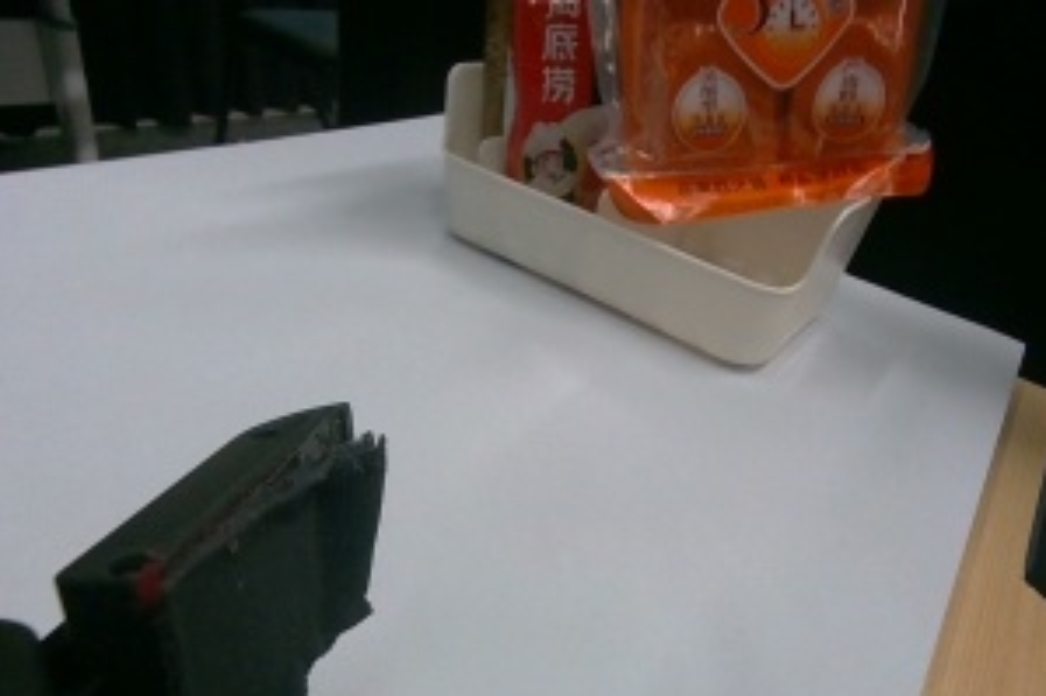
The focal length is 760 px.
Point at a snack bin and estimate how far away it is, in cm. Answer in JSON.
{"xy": [725, 281], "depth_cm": 36.8}
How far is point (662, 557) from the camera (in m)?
0.270
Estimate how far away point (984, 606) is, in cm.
31.7
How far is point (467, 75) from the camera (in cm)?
42.8
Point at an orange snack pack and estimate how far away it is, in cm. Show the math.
Location: (757, 85)
Endpoints: (617, 111), (904, 111)
Apparent size = 904 - 617 = 287 px
Physical size ~ 14.0 cm
Depth = focal length * physical size / apparent size = 760 * 14.0 / 287 = 37.1 cm
